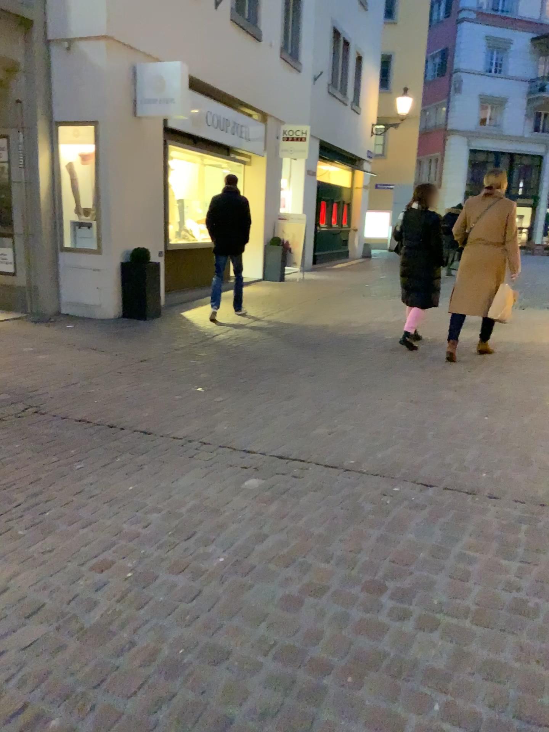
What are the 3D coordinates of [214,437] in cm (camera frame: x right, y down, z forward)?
(-35, 47, 360)

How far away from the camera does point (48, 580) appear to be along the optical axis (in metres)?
2.20

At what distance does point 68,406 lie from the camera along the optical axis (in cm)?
426

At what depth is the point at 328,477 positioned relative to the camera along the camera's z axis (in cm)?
302

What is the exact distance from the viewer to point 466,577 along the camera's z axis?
84.1 inches

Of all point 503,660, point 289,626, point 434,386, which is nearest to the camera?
point 503,660

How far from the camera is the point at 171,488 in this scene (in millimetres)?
2920

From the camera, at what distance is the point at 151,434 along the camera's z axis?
3.67 meters

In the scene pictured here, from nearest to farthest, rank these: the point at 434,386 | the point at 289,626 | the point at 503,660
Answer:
the point at 503,660 < the point at 289,626 < the point at 434,386

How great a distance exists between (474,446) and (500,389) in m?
1.19

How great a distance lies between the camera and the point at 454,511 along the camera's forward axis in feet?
8.59

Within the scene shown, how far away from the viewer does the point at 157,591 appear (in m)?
2.11

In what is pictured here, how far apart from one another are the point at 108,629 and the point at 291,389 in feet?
9.23

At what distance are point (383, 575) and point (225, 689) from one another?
0.75m

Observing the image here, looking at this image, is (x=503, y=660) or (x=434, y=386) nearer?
(x=503, y=660)

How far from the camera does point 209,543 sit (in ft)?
7.93

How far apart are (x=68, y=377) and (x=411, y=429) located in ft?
9.39

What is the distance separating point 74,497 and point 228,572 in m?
1.01

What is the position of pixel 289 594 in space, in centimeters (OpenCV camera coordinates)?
(5, 81, 207)

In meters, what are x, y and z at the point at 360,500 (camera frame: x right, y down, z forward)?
(0.40, 0.65, 2.76)

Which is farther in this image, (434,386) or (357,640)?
(434,386)

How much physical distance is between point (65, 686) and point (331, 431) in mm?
2229
